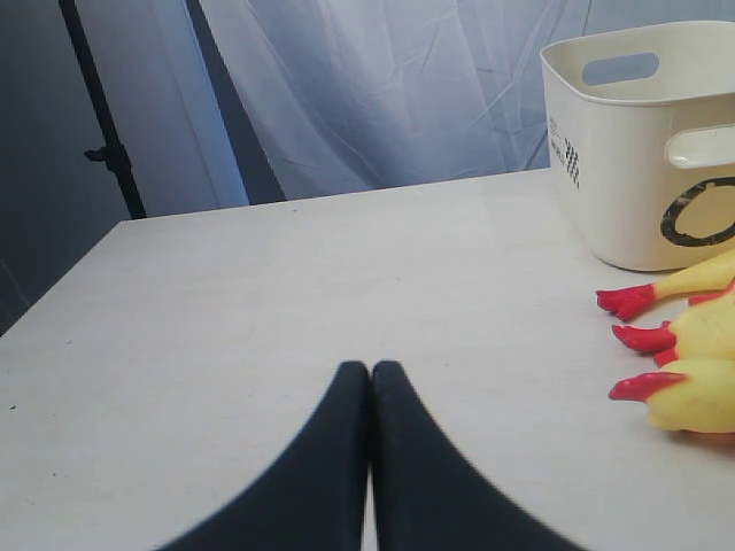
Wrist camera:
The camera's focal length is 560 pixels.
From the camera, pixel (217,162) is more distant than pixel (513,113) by 11.4 inches.
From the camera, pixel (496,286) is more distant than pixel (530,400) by 4.5 inches.
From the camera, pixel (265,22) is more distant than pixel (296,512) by 30.2 inches.
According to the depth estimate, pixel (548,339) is 16.1 inches from the camera.
